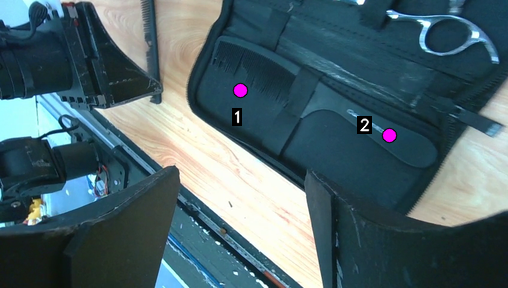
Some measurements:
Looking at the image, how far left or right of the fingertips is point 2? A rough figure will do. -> right: 10 centimetres
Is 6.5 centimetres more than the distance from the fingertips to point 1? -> nope
